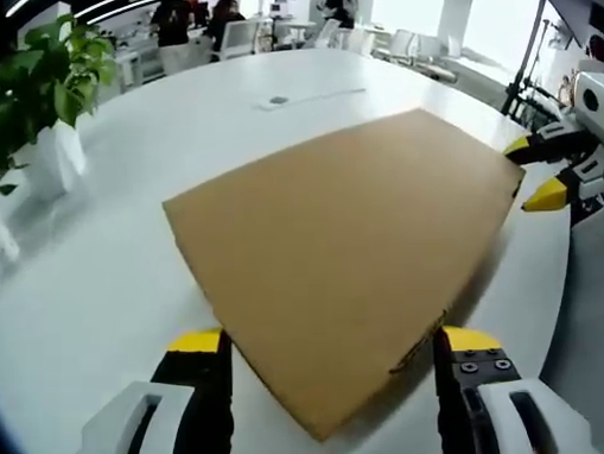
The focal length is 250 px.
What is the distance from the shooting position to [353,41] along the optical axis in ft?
9.58

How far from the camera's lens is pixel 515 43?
7.048 ft

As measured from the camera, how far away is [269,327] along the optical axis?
0.10 metres

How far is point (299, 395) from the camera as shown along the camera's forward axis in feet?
0.26

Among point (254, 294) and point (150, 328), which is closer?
point (254, 294)

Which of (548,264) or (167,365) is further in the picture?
(548,264)

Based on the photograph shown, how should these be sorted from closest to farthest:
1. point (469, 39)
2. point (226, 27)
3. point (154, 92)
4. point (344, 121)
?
1. point (344, 121)
2. point (154, 92)
3. point (226, 27)
4. point (469, 39)

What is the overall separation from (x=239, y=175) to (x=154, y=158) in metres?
0.28

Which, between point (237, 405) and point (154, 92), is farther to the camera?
point (154, 92)

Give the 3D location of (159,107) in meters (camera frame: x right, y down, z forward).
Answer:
(-0.361, -0.284, 0.496)

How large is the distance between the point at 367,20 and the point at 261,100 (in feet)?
18.63

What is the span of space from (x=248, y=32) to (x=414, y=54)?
100.11 inches

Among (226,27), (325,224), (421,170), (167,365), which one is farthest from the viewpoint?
(226,27)

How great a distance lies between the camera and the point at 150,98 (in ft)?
1.85

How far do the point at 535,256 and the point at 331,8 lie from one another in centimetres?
370.3

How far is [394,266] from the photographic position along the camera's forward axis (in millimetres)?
114

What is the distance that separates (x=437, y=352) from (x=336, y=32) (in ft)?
12.13

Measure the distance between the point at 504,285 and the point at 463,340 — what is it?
18.9 centimetres

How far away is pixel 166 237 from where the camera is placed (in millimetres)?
244

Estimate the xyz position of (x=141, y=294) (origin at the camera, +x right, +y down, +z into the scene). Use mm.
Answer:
(-155, 63, 198)

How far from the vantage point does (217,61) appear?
211.1 cm

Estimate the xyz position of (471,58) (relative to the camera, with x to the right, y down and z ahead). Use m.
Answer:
(2.942, -3.066, 2.988)

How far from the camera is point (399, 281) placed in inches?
4.28
